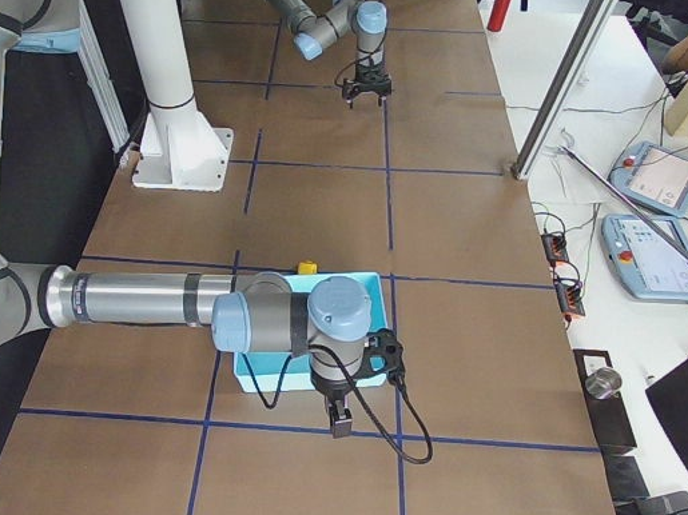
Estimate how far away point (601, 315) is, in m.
1.302
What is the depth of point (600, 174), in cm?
158.8
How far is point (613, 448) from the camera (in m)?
1.067
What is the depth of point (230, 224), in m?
1.340
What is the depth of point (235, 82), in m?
1.714
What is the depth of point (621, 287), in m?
1.342
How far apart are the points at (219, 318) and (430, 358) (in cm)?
66.2
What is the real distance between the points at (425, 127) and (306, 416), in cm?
103.1
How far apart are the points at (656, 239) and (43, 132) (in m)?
1.659
